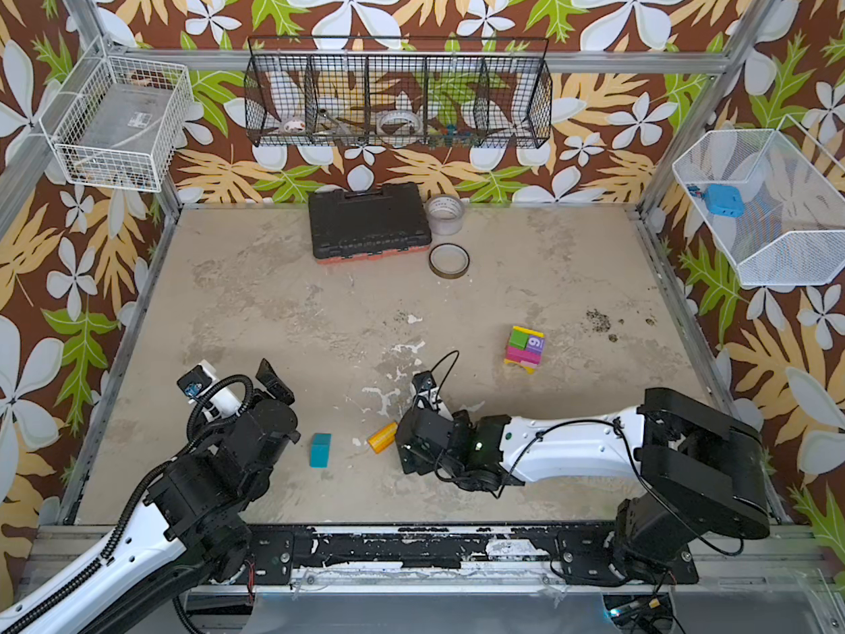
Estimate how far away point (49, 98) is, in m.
0.798
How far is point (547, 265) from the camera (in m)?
1.120
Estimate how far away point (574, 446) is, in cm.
52.3
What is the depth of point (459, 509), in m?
0.804
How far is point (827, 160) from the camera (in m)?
0.739
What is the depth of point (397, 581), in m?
0.743
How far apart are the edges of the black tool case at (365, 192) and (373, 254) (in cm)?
18.6
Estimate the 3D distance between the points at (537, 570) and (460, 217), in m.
0.706
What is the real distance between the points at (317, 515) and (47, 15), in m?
0.925
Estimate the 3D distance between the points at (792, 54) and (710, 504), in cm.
78.4
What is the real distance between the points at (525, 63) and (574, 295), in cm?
49.3
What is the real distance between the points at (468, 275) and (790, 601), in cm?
73.0
